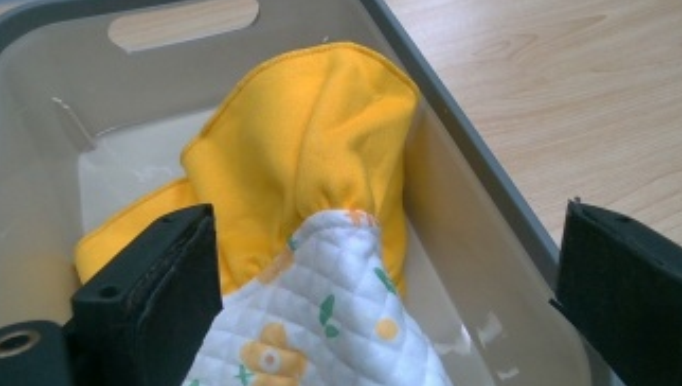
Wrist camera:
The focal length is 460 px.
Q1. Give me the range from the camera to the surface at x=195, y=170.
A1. 8.4 inches

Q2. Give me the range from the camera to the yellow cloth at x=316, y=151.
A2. 6.6 inches

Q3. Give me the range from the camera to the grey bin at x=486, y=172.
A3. 7.3 inches

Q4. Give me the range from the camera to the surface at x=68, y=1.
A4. 9.1 inches

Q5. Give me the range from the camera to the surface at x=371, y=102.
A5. 7.4 inches

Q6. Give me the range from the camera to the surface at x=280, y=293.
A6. 7.1 inches

